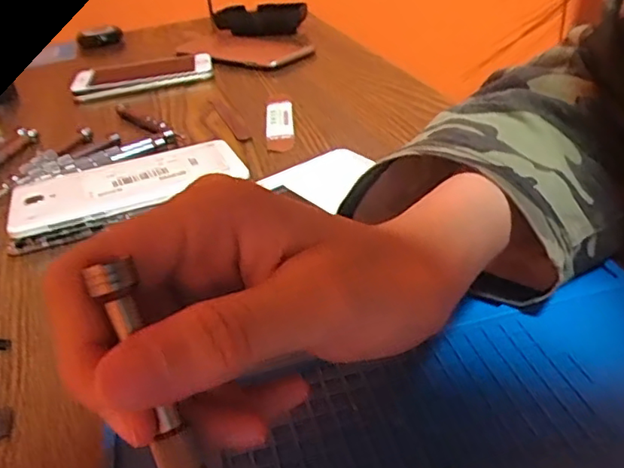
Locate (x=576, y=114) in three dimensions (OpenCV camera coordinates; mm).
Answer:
(124, -56, 279)

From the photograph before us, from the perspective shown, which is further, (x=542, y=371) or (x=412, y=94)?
(x=412, y=94)

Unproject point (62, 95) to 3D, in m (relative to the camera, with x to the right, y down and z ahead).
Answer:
(-0.241, -0.133, 0.576)

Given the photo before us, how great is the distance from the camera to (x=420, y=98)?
49.0 cm

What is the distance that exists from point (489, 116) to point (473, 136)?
0.094ft

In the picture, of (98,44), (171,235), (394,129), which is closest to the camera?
(171,235)

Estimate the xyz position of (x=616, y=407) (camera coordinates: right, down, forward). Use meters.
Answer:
(0.107, 0.061, 0.209)

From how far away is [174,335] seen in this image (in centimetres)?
12.8

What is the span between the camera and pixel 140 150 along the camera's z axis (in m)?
0.441

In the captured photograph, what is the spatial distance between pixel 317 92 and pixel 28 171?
24.3 centimetres

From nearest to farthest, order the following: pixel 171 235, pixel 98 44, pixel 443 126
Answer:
pixel 171 235 → pixel 443 126 → pixel 98 44

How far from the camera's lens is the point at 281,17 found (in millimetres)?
690

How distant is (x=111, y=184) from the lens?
37.6cm

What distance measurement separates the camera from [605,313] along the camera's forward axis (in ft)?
0.821

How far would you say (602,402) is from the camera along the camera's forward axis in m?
0.212

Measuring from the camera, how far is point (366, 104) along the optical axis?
48.8 cm

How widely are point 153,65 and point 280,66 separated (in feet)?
0.461

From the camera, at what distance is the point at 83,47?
73.3 centimetres

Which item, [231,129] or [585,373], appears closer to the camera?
[585,373]

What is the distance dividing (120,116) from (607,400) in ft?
1.450

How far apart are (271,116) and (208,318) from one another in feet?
1.225

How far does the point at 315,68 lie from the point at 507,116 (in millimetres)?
340

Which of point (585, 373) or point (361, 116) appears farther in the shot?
point (361, 116)
